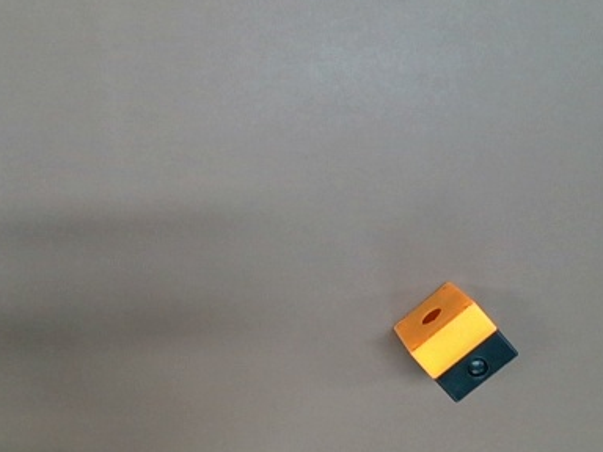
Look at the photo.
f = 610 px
<question>what depth is the surface at [118, 146] at</question>
<answer>56.7cm</answer>
<question>What's the distance to the surface at [390, 360] from the camera position?</question>
<answer>62.6cm</answer>
<question>From this vantage point, how far off is the surface at [390, 270]?</question>
<answer>60.9cm</answer>
<question>Is distance camera to the surface at [132, 341] smaller than 33cm? Write 1 for yes and 0 for no.</question>
<answer>0</answer>
